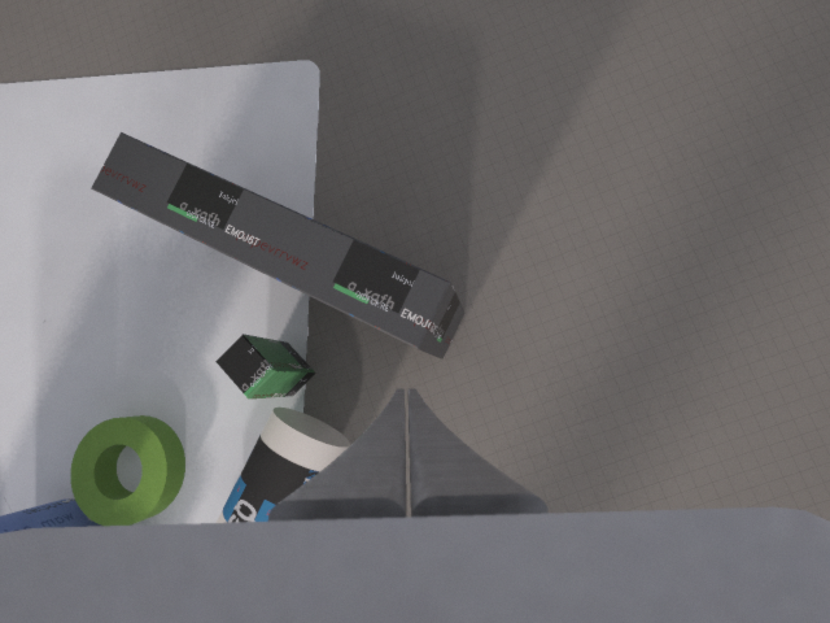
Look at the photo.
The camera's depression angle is 78 deg.
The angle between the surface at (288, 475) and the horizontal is 17 deg.
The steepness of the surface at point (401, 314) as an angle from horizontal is 0 deg.
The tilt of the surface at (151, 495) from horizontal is 1 deg.
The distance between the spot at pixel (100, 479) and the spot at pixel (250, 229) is 20.1 centimeters.
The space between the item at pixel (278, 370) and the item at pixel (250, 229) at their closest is 3.3 centimeters.
